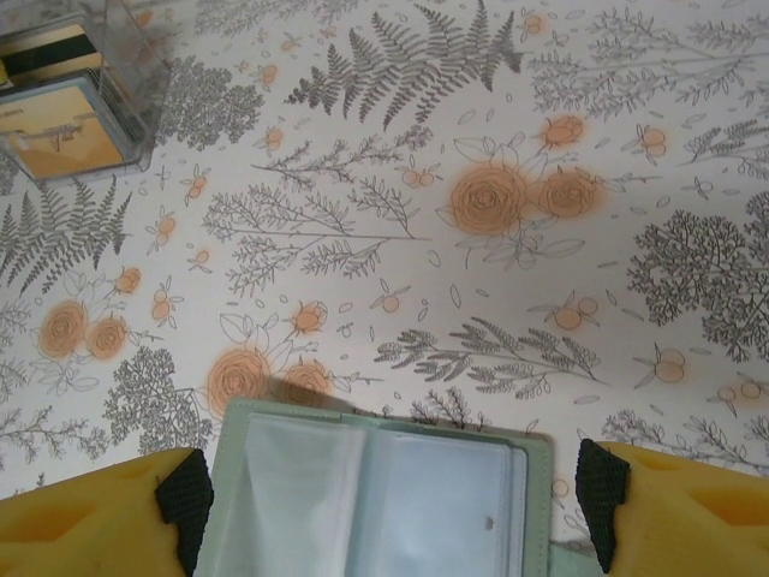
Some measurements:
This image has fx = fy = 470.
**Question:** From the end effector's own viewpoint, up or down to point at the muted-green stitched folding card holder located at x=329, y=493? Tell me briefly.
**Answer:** Down in the wrist-cam view.

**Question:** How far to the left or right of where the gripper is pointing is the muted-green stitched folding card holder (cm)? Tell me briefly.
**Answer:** 2.8 centimeters left, roughly.

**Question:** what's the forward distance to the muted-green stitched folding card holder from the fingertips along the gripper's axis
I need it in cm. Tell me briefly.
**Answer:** Estimated 9.0 centimeters.

